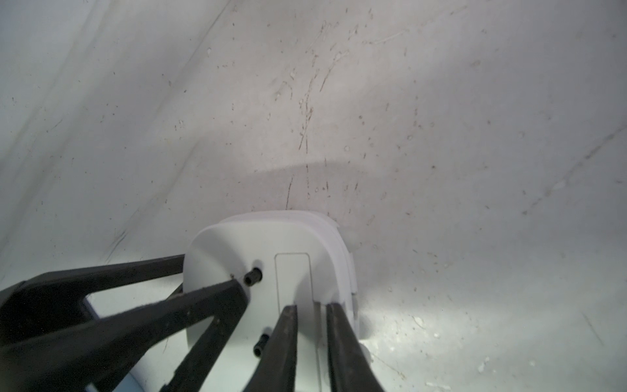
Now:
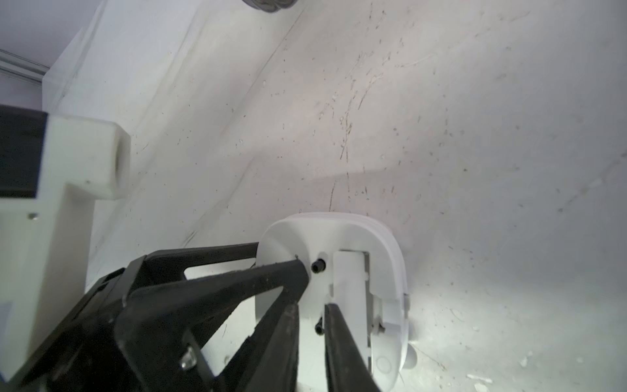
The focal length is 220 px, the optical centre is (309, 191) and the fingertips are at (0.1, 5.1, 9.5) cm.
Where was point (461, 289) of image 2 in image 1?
[424, 295]
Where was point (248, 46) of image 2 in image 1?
[188, 3]
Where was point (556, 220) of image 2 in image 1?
[520, 223]
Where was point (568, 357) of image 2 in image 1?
[522, 361]
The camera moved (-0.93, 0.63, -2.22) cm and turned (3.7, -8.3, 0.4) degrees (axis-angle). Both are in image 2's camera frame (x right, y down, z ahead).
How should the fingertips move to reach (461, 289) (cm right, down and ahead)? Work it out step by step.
In image 1: (424, 295)
Lens distortion: small
Corrected for the turn = (424, 295) rotated by (-3.7, 8.3, -0.4) degrees = (474, 323)
Disparity in y = 323 - 289 = 34 px
Pixels from centre = 323 - 191 = 132 px
Depth = (focal length * move down - pixels from centre * move ahead) / disparity = (220 * 0.63 - 132 * (-2.22)) / 34 = (138.6 - (-293.04)) / 34 = 431.64 / 34 = 12.7 cm
Right of the camera ≈ 8.8 cm
Down from the camera ≈ 5.3 cm
Offset = (right, down, depth) - fingertips = (8.8, 5.3, 12.7) - (0.1, 5.1, 9.5) = (8.7, 0.2, 3.2) cm
Would the fingertips close on that exact spot? no
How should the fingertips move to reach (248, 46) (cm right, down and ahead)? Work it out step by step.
In image 1: (188, 3)
Lens distortion: small
Corrected for the turn = (188, 3) rotated by (-3.7, 8.3, -0.4) degrees = (230, 38)
Disparity in x = 230 - 248 = -18 px
Pixels from centre = 230 - 309 = -79 px
Depth = (focal length * move right - pixels from centre * move ahead) / disparity = (220 * (-0.93) - (-79) * (-2.22)) / (-18) = (-204.6 - 175.38) / (-18) = -379.98 / (-18) = 21.1 cm
Right of the camera ≈ -5.9 cm
Down from the camera ≈ -13.0 cm
Offset = (right, down, depth) - fingertips = (-5.9, -13.0, 21.1) - (0.1, 5.1, 9.5) = (-6.0, -18.1, 11.6) cm
Would the fingertips close on that exact spot? no
